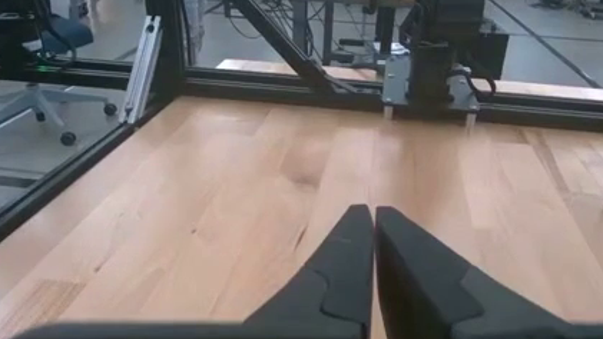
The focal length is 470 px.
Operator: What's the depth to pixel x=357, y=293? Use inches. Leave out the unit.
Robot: 2.5
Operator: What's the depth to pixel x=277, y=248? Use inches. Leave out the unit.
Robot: 14.6
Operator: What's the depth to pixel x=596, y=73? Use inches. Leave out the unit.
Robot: 118.4
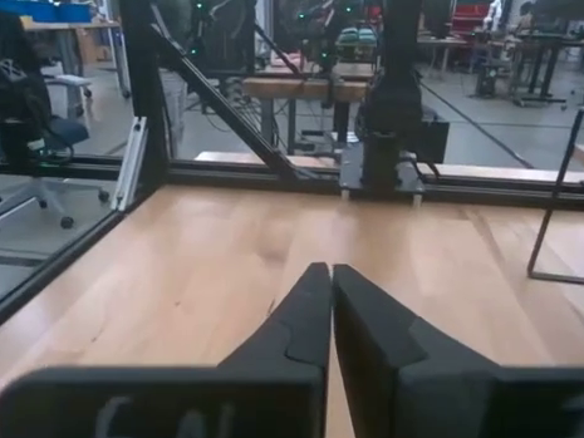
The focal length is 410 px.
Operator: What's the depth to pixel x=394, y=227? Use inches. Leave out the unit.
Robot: 21.1
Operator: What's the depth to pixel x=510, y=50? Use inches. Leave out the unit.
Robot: 178.6
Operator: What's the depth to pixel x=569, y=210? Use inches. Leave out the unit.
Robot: 23.5
